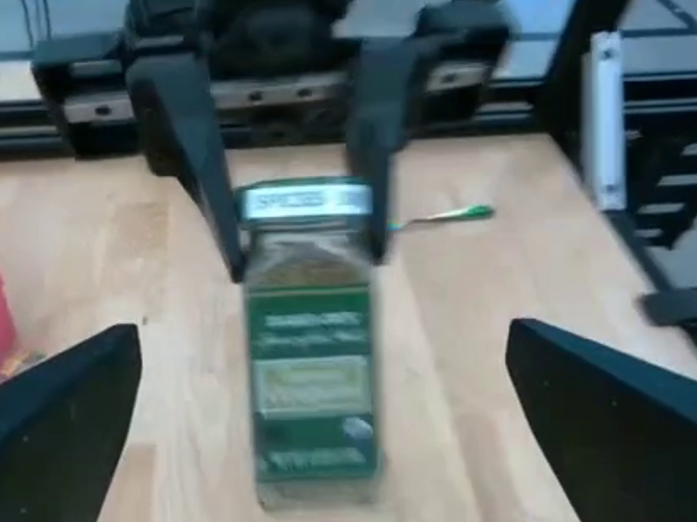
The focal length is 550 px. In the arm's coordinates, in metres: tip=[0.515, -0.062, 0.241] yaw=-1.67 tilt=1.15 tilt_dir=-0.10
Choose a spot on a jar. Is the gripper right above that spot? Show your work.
Jar: pixel (309, 355)
Where the gripper would land: (303, 496)
Gap right in the image ≈ 0.002 m
Gap up in the image ≈ 0.029 m
Image right, in the arm's axes = (cos(yaw), sin(yaw)) = (cos(-1.67), sin(-1.67)) = (-0.099, -0.995)
Image up, in the arm's axes = (-sin(yaw), cos(yaw)) = (0.995, -0.099)
Move = gap right * image right + gap up * image up = 0.002 * (-0.099, -0.995) + 0.029 * (0.995, -0.099) = (0.029, -0.005) m
Target = tip + move = (0.515, -0.062) + (0.029, -0.005) = (0.544, -0.067) m
Distance to move = sqrt(0.029^2 + (-0.005)^2) = 0.029 m
Lined up (within 0.02 m)? 0.029 >= 0.02, so no
